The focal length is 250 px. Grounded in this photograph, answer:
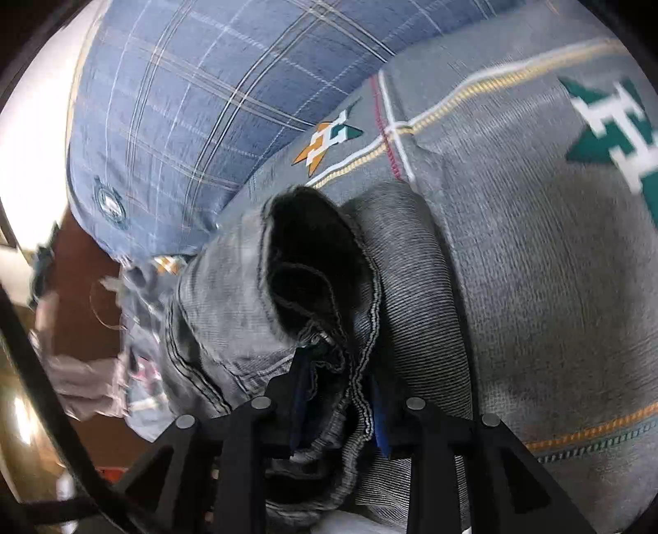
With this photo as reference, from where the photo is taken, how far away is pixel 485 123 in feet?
0.34

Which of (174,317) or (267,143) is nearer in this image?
(174,317)

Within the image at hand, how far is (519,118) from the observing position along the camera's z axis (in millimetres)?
86

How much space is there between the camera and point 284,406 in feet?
0.26

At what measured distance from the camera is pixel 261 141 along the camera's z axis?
303mm

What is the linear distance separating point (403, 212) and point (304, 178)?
0.13 meters

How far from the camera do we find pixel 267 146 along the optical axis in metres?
0.31

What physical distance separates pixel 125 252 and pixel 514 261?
783mm

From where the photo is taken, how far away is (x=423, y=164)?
130mm

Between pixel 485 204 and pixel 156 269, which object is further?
pixel 156 269

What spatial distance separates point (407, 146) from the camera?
13.9cm

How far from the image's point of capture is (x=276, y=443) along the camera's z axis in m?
0.07

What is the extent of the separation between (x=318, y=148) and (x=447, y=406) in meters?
0.23

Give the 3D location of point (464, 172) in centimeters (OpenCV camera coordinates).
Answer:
(7.0, -6.0, 11.2)

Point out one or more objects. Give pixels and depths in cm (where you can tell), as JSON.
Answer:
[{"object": "blue plaid pillow", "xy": [197, 102], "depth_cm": 23.9}, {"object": "grey bedsheet", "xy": [554, 267]}]

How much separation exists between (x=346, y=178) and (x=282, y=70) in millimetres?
188

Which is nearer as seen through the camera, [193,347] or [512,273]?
[512,273]

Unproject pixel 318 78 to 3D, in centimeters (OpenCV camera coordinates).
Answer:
(-1.5, -24.2, 22.3)
